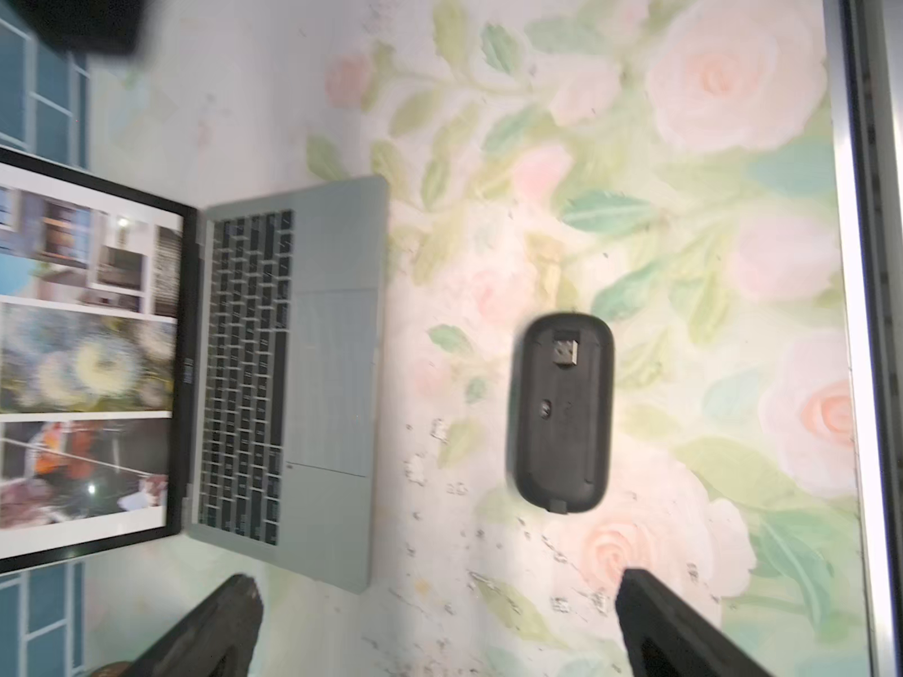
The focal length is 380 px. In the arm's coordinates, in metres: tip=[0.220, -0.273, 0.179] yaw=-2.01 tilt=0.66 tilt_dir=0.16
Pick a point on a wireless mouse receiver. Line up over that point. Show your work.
Wireless mouse receiver: at (565, 356)
Going straight down, the gripper lands at: (535, 465)
Gap right in the picture ≈ 0.018 m
Gap up in the picture ≈ 0.060 m
Picture right, in the arm's axes = (cos(yaw), sin(yaw)) = (cos(-2.01), sin(-2.01)) = (-0.425, -0.905)
Picture up, in the arm's axes = (-sin(yaw), cos(yaw)) = (0.905, -0.425)
Move = gap right · picture right + gap up · picture up = 0.018 · (-0.425, -0.905) + 0.060 · (0.905, -0.425) = (0.047, -0.042) m
New position = tip + move = (0.220, -0.273) + (0.047, -0.042) = (0.267, -0.315) m
Distance to move = √(0.047² + (-0.042)²) = 0.063 m
Lined up to begin with (within 0.02 m)? 0.063 ≥ 0.02, so no
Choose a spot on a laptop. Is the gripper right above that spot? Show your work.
Laptop: at (155, 400)
Going straight down, the gripper lands at: (535, 465)
Gap right in the picture ≈ -0.337 m
Gap up in the picture ≈ 0.033 m
Picture right, in the arm's axes = (cos(yaw), sin(yaw)) = (cos(-2.01), sin(-2.01)) = (-0.425, -0.905)
Picture up, in the arm's axes = (-sin(yaw), cos(yaw)) = (0.905, -0.425)
Move = gap right · picture right + gap up · picture up = -0.337 · (-0.425, -0.905) + 0.033 · (0.905, -0.425) = (0.173, 0.291) m
New position = tip + move = (0.220, -0.273) + (0.173, 0.291) = (0.393, 0.018) m
Distance to move = √(0.173² + 0.291²) = 0.339 m
Lined up (within 0.02 m)? 0.339 ≥ 0.02, so no
